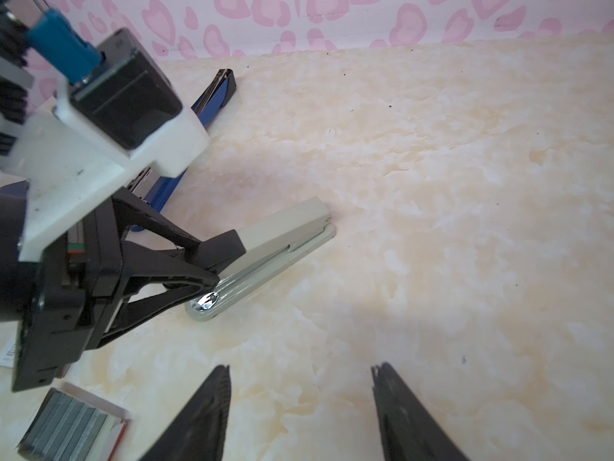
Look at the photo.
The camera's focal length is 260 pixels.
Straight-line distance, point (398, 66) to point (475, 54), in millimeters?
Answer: 108 mm.
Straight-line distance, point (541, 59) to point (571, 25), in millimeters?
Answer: 114 mm.
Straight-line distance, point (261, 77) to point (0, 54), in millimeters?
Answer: 423 mm.
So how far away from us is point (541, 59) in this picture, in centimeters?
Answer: 35.3 cm.
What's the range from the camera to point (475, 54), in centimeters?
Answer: 38.5 cm.
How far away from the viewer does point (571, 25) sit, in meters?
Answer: 0.394 m.
